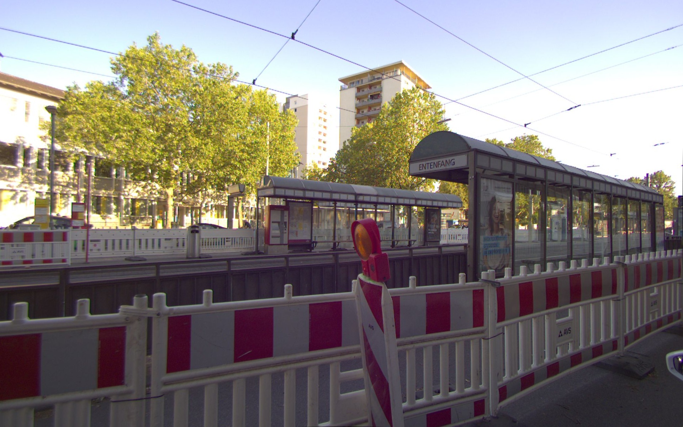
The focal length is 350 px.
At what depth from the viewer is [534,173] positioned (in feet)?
25.7

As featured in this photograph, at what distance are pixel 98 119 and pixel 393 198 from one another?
23073mm

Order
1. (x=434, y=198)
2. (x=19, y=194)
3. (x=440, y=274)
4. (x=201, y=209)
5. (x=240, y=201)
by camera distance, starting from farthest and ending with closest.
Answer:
1. (x=240, y=201)
2. (x=201, y=209)
3. (x=19, y=194)
4. (x=434, y=198)
5. (x=440, y=274)

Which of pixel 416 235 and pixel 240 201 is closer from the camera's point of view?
pixel 416 235

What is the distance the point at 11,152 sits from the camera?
103 ft

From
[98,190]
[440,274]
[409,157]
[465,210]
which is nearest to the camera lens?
[440,274]

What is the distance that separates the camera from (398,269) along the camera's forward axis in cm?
531

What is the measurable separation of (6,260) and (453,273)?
10908mm

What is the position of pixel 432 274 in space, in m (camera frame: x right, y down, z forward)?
(1.45, 0.93, 5.80)

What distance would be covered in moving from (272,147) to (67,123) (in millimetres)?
19846

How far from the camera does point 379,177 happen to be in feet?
165

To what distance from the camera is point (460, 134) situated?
6.71 m

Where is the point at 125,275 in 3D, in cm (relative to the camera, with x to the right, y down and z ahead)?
(-567, 149, 910)

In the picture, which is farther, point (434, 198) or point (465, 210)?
point (434, 198)

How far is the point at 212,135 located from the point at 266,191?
2540cm

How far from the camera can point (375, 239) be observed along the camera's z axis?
62.2ft

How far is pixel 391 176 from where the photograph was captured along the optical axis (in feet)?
145

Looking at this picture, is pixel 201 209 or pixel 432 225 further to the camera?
pixel 201 209

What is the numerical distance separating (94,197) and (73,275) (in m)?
32.3

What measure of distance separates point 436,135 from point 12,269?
6.48 m

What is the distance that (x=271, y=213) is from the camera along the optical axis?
14.4 meters

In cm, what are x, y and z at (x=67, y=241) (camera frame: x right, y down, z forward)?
(-878, 79, 1111)

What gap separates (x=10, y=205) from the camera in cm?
2978
